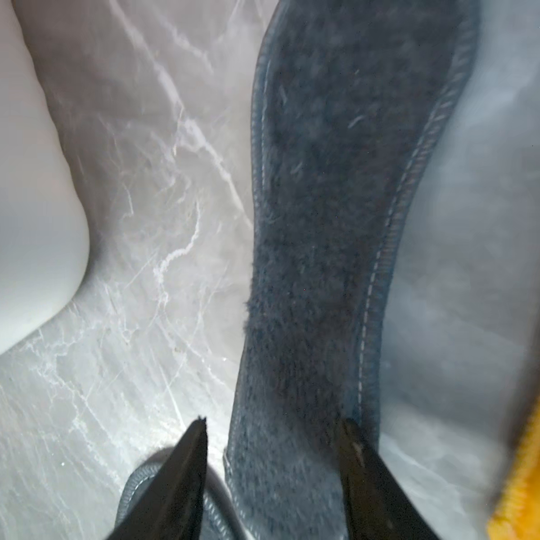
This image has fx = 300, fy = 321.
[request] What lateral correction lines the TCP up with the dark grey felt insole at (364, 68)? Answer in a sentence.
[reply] Compared with the fingertips, the dark grey felt insole at (364, 68) sits off to the side by 3.6 cm to the right.
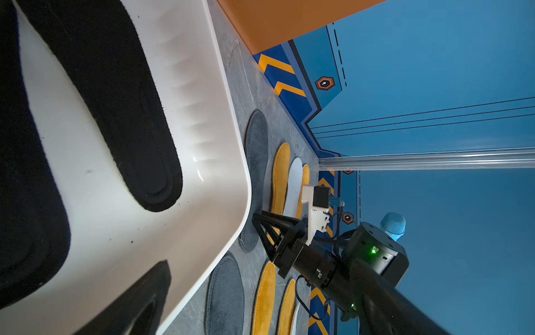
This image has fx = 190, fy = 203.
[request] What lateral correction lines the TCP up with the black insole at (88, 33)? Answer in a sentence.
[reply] Compared with the fingertips, the black insole at (88, 33) sits off to the side by 14.2 cm to the left.
